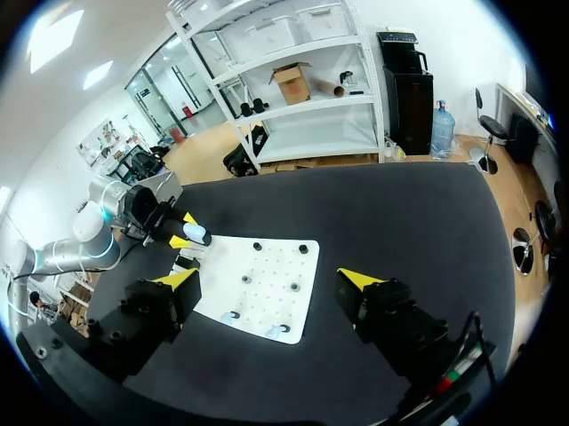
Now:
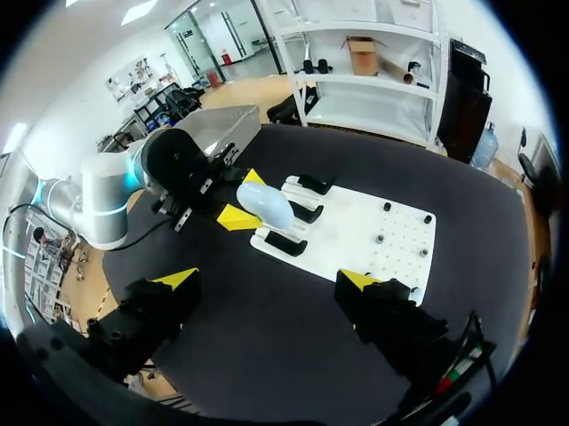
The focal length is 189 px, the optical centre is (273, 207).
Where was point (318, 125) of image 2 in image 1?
[269, 164]
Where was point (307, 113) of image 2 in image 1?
[257, 154]
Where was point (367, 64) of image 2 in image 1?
[297, 91]
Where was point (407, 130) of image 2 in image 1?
[356, 142]
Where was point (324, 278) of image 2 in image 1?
[207, 316]
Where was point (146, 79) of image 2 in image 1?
[114, 142]
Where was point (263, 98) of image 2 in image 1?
[223, 145]
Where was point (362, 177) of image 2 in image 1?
[245, 220]
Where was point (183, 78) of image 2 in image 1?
[148, 137]
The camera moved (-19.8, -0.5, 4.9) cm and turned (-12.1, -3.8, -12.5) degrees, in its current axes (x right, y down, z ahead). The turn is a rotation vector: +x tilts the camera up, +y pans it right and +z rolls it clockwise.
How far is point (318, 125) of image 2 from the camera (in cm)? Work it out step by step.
In image 1: (269, 164)
Lens distortion: too large to triangulate
Depth by eye: about 158.2 cm
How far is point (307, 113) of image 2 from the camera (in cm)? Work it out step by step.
In image 1: (257, 154)
Lens distortion: too large to triangulate
Depth by eye: about 156.8 cm
